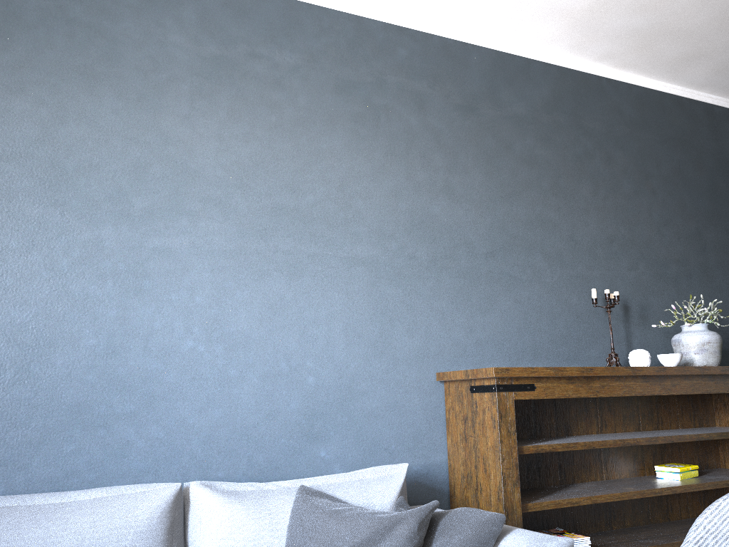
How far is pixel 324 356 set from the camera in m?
2.77

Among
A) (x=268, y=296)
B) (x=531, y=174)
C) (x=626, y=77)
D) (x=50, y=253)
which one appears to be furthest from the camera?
(x=626, y=77)

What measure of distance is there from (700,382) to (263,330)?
2149 millimetres

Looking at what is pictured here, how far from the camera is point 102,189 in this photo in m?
2.50

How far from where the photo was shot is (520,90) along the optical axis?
3.53m

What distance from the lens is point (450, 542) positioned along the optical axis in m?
2.07

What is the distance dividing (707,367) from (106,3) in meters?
3.21

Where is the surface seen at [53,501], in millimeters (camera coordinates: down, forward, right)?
(690, 1998, -986)

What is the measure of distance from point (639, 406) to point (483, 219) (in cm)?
134

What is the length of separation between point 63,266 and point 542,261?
2.32 metres

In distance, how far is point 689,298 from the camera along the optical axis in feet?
12.5

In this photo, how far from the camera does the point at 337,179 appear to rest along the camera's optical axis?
2948 mm

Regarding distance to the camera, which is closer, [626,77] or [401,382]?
[401,382]

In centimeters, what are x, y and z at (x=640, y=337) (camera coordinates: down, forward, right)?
(30, 359, 157)

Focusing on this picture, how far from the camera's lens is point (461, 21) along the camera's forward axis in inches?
131

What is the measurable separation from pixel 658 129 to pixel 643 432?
6.26 ft

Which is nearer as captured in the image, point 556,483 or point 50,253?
point 50,253

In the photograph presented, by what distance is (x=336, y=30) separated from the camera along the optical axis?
10.1 feet

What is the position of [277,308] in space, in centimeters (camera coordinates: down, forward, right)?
(11, 271, -37)

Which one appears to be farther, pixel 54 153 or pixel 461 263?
pixel 461 263

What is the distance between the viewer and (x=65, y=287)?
2.38 meters

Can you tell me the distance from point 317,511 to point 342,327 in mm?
904

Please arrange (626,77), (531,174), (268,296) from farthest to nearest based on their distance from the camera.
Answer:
(626,77) → (531,174) → (268,296)
